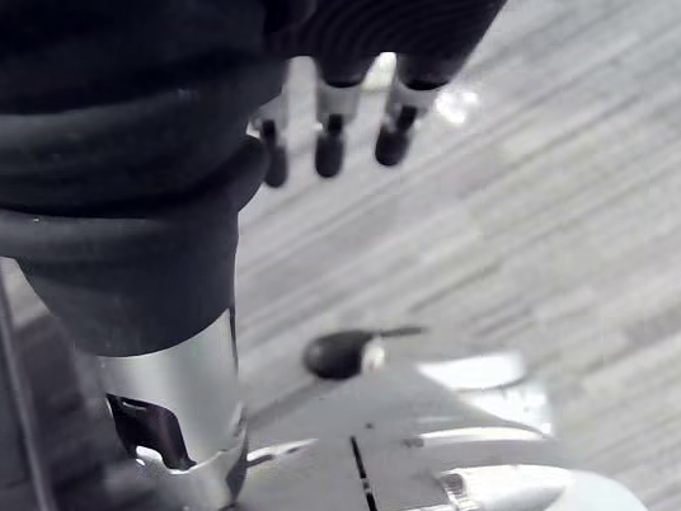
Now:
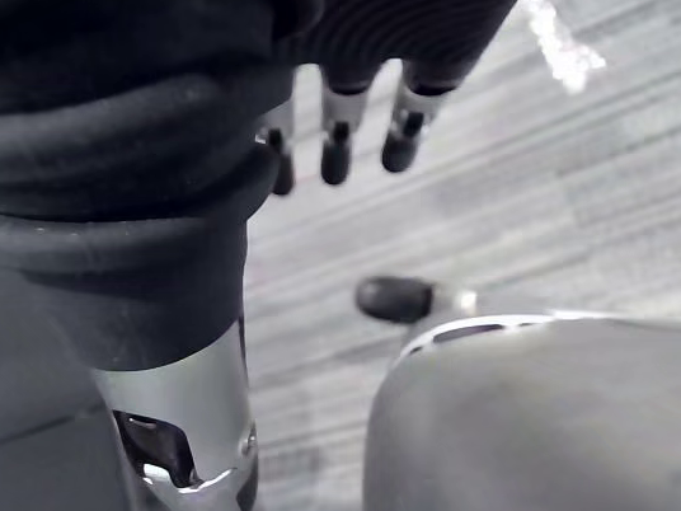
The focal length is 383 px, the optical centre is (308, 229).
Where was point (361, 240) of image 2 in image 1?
[294, 281]
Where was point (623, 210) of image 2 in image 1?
[519, 220]
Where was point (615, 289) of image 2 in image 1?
[528, 292]
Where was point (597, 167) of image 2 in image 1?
[491, 186]
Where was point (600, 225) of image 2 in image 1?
[503, 236]
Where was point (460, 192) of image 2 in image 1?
[379, 223]
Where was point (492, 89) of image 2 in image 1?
hidden
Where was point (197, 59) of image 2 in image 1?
on the gripper
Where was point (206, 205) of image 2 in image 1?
on the gripper
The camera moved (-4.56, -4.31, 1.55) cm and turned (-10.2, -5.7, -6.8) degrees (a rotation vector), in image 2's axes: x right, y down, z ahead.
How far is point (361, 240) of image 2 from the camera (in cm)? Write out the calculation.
Same point in image 1: (294, 281)
Lens distortion: small
With the camera's turn undone = (294, 281) rotated by (10.2, 5.7, 6.8) degrees = (330, 213)
Parallax in x = 330 - 361 = -31 px
Pixels from centre = 330 - 308 = 22 px
Depth = (focal length * move right - pixels from centre * move ahead) / parallax = (383 * (-4.56) - 22 * 1.55) / (-31) = (-1746.48 - 34.1) / (-31) = -1780.58 / (-31) = 57.4 cm
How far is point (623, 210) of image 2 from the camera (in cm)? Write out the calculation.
Same point in image 1: (519, 220)
Lens distortion: small
With the camera's turn undone = (519, 220) rotated by (10.2, 5.7, 6.8) degrees = (579, 178)
Parallax in x = 579 - 623 = -44 px
Pixels from centre = 579 - 308 = 271 px
Depth = (focal length * move right - pixels from centre * move ahead) / parallax = (383 * (-4.56) - 271 * 1.55) / (-44) = (-1746.48 - 420.05) / (-44) = -2166.53 / (-44) = 49.2 cm
